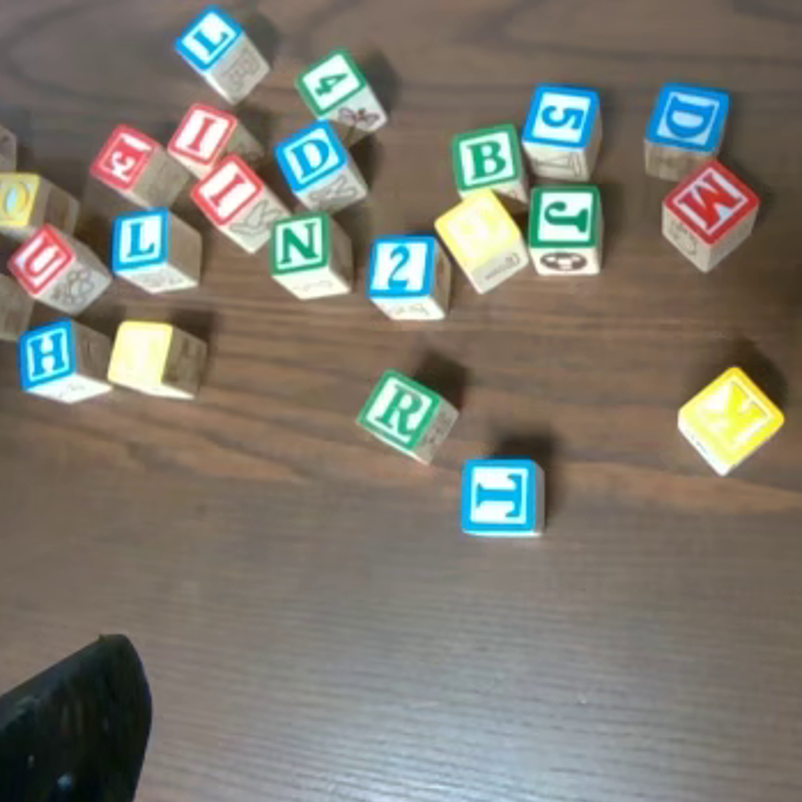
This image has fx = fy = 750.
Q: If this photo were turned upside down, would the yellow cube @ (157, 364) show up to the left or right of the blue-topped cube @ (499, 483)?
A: right
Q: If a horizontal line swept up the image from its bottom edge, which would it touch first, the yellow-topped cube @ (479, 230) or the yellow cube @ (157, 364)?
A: the yellow cube
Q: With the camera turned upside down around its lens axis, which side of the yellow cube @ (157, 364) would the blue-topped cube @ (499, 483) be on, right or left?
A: left
